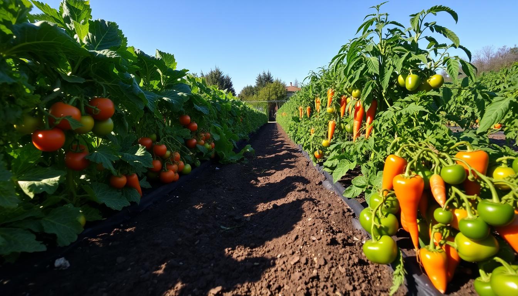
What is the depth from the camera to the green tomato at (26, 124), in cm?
139.2
